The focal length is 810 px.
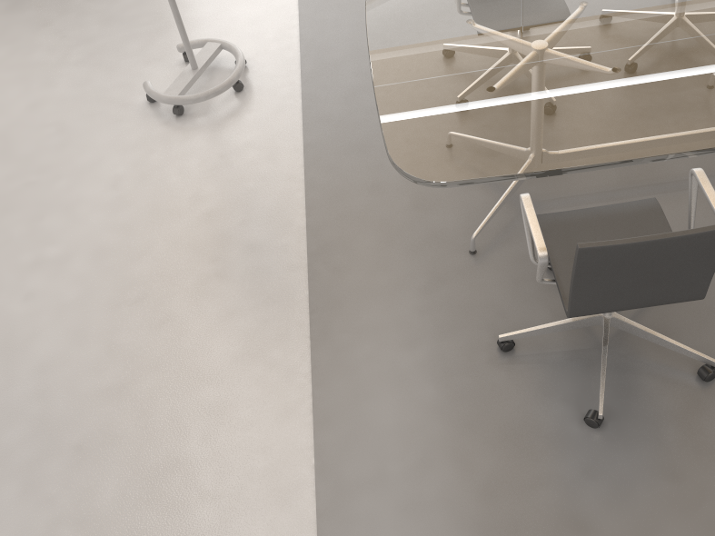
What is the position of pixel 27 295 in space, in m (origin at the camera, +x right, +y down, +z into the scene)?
(-1.39, 0.12, 3.42)

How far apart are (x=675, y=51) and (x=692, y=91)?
0.23 metres

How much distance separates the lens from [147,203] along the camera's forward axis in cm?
370

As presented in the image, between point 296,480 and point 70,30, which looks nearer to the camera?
point 296,480

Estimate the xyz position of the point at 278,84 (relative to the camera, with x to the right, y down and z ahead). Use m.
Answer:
(-0.41, -0.95, 4.17)

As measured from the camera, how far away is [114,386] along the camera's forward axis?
3049 millimetres

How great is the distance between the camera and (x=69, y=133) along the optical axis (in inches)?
163

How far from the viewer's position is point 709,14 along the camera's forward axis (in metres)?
2.85

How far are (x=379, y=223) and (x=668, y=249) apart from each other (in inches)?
57.5

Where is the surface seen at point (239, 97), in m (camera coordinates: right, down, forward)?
(-0.61, -0.88, 4.15)

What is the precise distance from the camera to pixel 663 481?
2509 millimetres

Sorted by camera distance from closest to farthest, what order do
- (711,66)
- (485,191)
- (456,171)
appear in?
(456,171), (711,66), (485,191)

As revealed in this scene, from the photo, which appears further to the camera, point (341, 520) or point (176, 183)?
point (176, 183)

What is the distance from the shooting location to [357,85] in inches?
160

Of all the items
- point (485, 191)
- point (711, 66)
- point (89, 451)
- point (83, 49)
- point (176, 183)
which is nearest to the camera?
point (711, 66)

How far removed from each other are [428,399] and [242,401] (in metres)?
0.67

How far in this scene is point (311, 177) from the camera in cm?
366

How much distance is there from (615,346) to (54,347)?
2144 millimetres

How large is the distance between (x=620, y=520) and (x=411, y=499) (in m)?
0.64

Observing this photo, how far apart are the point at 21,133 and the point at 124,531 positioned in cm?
241

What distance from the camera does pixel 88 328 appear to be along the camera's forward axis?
326cm

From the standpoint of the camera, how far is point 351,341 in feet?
9.93

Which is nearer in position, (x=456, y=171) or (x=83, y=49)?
(x=456, y=171)
